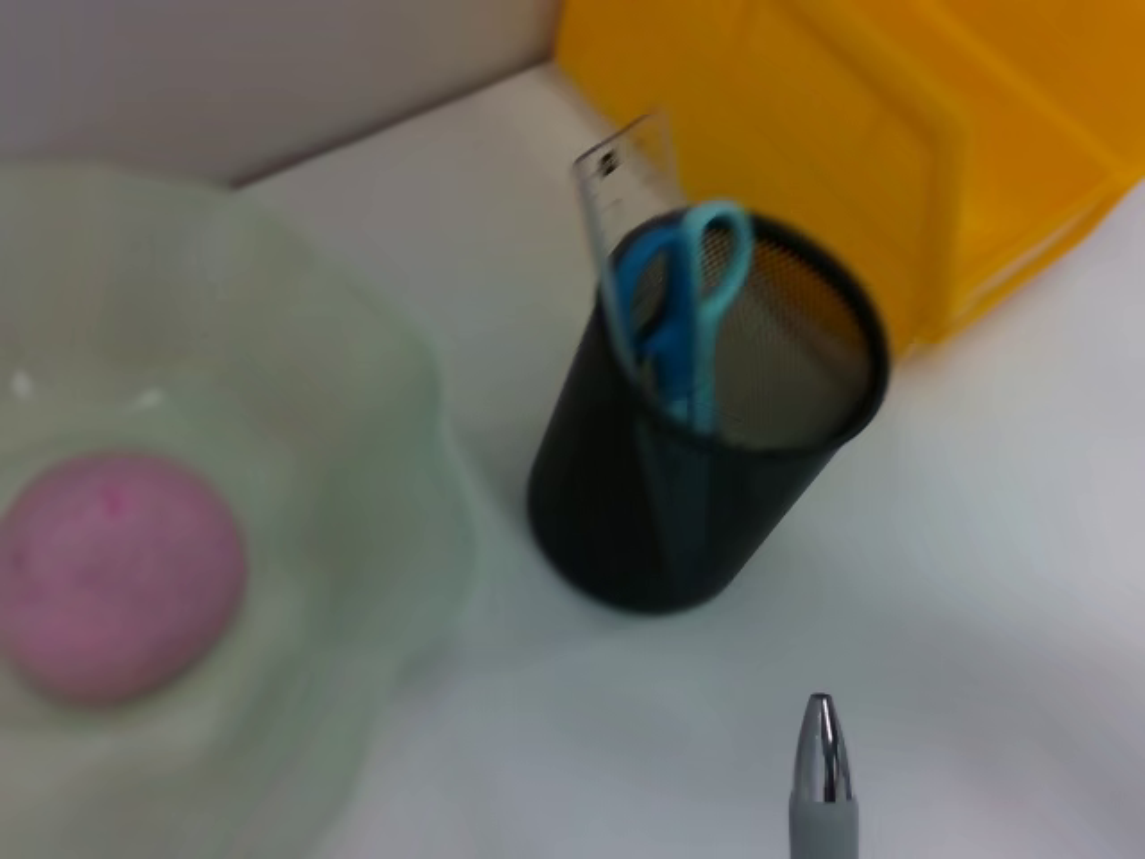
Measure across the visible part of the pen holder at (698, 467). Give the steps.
Real size ≈ 12.9 cm
Edges: (555, 566), (826, 255)
Size in the image = √((826 - 555)² + (566 - 255)²) = 413 px
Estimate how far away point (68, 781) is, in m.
0.291
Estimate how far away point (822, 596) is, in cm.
37.2
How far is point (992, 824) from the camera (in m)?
0.341
